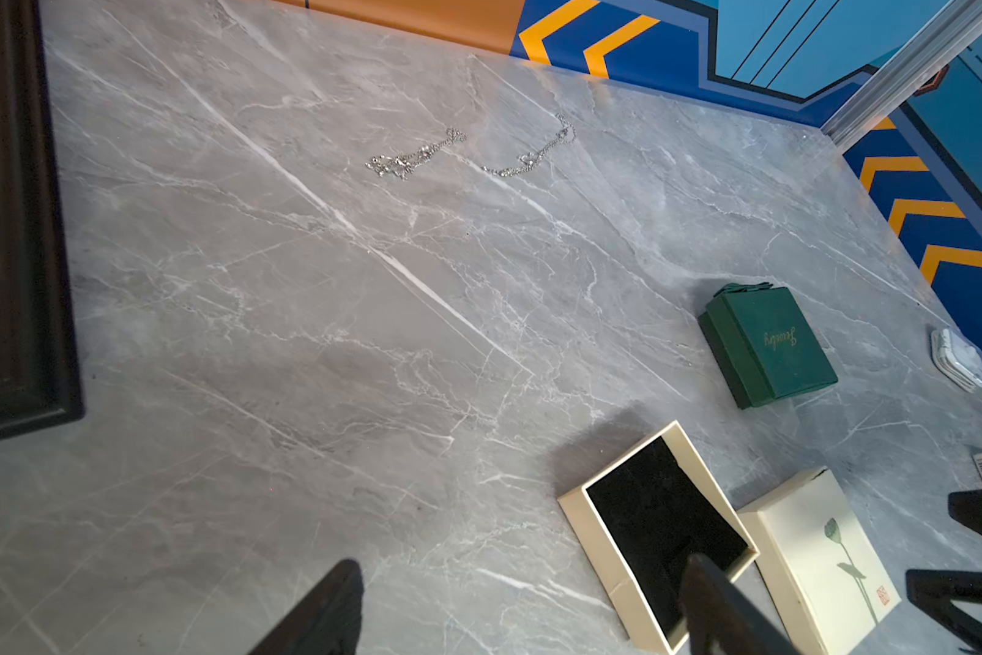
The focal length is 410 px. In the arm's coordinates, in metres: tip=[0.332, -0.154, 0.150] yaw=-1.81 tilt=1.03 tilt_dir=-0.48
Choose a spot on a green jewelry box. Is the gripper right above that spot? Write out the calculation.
Green jewelry box: pixel (773, 362)
Going straight down, the gripper lands at: (428, 589)
Offset right in the picture ≈ 0.238 m
Offset up in the picture ≈ 0.141 m
Picture right, in the arm's axes = (cos(yaw), sin(yaw)) = (cos(-1.81), sin(-1.81)) = (-0.237, -0.972)
Picture up, in the arm's axes = (-sin(yaw), cos(yaw)) = (0.972, -0.237)
Move = offset right × picture right + offset up × picture up = 0.238 × (-0.237, -0.972) + 0.141 × (0.972, -0.237) = (0.081, -0.265) m
Goal = tip + move = (0.332, -0.154) + (0.081, -0.265) = (0.413, -0.419) m
Distance to move = √(0.081² + (-0.265)²) = 0.277 m
Lined up (within 0.02 m)? 0.277 ≥ 0.02, so no
